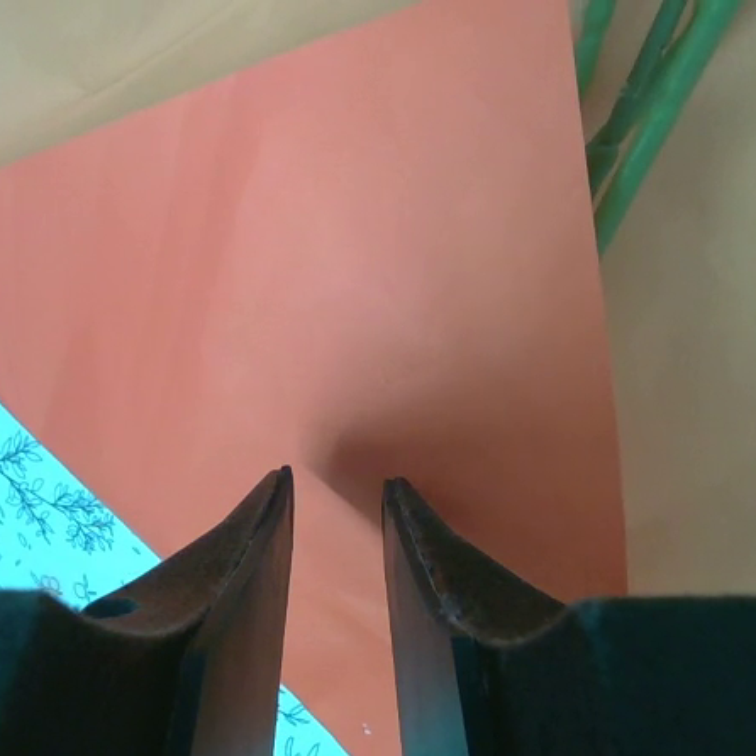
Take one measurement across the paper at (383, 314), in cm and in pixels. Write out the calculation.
Actual span ≈ 15.8 cm
Edges: (183, 97), (625, 575)
Span in the image = √((625 - 183)² + (575 - 97)²) = 651 px
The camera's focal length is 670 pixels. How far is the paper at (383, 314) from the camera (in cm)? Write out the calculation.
Distance from the camera = focal length × actual span / span in the image = 670 × 15.8 / 651 = 16.3 cm
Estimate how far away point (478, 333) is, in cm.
14.3
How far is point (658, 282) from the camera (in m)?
0.139
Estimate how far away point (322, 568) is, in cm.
17.5
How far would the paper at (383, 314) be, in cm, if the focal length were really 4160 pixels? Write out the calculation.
Distance from the camera = focal length × actual span / span in the image = 4160 × 15.8 / 651 = 101.0 cm
